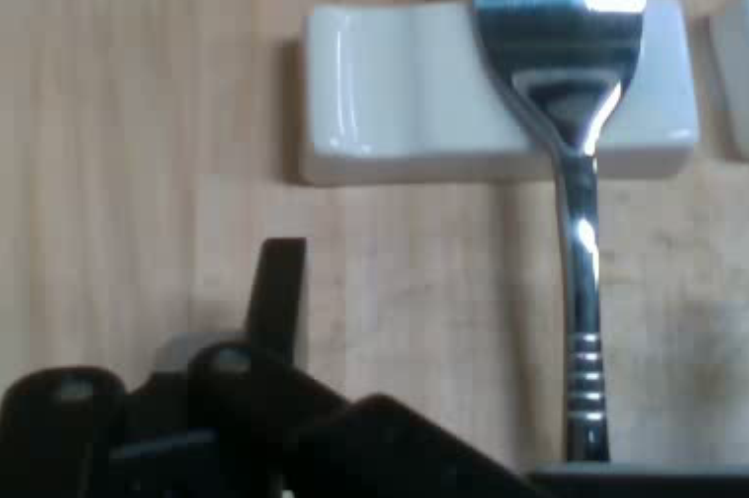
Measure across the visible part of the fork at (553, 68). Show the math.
True span ≈ 2.7 cm
Edge pixels: (489, 68), (635, 68)
Span in the image = 635 - 489 = 146 px
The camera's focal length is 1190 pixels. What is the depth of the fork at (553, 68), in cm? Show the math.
Distance from the camera = focal length × true span / span in the image = 1190 × 2.7 / 146 = 22.0 cm
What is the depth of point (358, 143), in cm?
22.1
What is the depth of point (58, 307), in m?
0.224
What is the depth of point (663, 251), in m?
0.232
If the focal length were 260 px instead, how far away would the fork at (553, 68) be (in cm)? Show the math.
Distance from the camera = focal length × true span / span in the image = 260 × 2.7 / 146 = 4.8 cm
